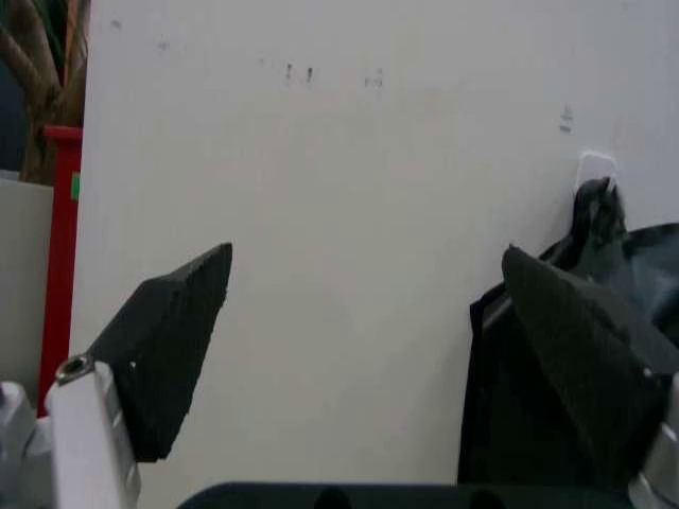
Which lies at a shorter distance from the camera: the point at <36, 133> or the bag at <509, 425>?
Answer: Should be the bag at <509, 425>.
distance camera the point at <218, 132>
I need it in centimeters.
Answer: Estimated at 50.2 centimeters.
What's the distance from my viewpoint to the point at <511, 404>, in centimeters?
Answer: 46.6 centimeters or so.
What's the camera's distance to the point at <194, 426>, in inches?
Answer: About 20.4 inches from the camera.
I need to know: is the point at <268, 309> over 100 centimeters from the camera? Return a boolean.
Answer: false
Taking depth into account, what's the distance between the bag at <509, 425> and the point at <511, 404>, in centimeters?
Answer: Somewhere around 2.2 centimeters.
